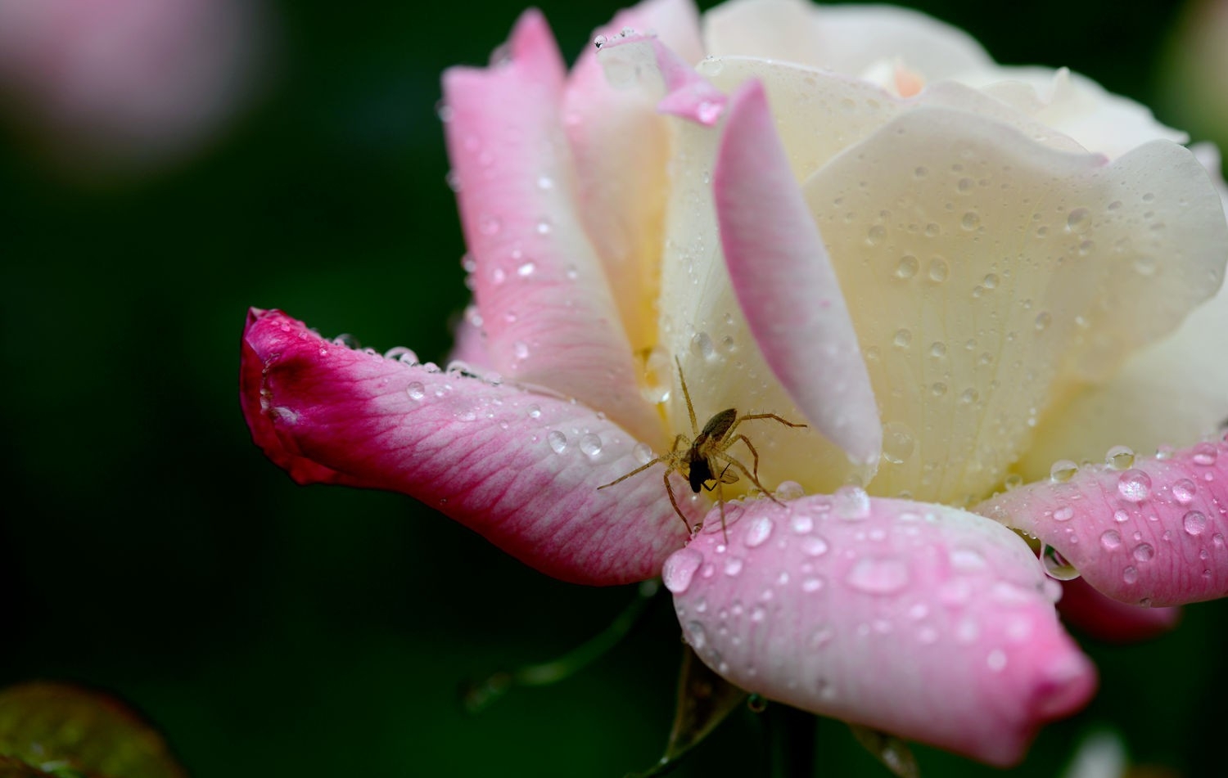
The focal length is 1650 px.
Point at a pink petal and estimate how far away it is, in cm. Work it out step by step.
Position in the image: (458, 453)
Edges: (245, 365), (683, 537)
Size in the image = sqrt((683 - 245)^2 + (537 - 365)^2) = 471 px
Physical size: about 3.6 cm
Distance = focal length * physical size / size in the image = 1650 * 3.6 / 471 = 12.6 cm
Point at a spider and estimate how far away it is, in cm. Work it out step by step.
Position in the image: (707, 456)
Edges: (597, 487), (778, 416)
Size in the image = sqrt((778 - 597)^2 + (487 - 416)^2) = 194 px
Physical size: about 1.5 cm
Distance = focal length * physical size / size in the image = 1650 * 1.5 / 194 = 12.8 cm
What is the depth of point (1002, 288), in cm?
13.1
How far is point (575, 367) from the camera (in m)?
0.133
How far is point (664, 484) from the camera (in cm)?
12.8
